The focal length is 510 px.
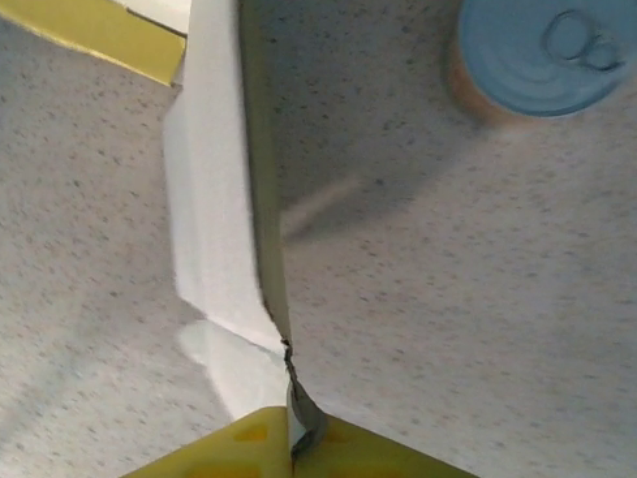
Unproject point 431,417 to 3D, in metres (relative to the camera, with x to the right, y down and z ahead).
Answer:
(0.068, 0.107, 0.307)

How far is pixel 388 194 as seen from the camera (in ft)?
0.97

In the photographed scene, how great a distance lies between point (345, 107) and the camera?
292 mm

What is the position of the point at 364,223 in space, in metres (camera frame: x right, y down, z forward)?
(0.026, -0.009, 0.299)

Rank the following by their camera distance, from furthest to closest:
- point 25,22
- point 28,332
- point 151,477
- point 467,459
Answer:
point 28,332
point 467,459
point 25,22
point 151,477

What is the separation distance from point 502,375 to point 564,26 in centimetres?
18.6

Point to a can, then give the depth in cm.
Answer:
(554, 13), 21.9 cm

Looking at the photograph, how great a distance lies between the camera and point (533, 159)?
0.28 metres

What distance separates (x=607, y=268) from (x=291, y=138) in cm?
19.0

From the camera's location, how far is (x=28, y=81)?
0.31 meters

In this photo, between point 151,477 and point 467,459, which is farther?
point 467,459

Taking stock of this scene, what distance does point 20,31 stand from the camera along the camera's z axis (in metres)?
0.31

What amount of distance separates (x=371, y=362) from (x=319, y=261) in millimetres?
69

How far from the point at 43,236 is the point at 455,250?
25.9 centimetres

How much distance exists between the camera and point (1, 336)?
1.098 feet

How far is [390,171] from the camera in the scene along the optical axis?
0.963ft

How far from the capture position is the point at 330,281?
1.000 feet
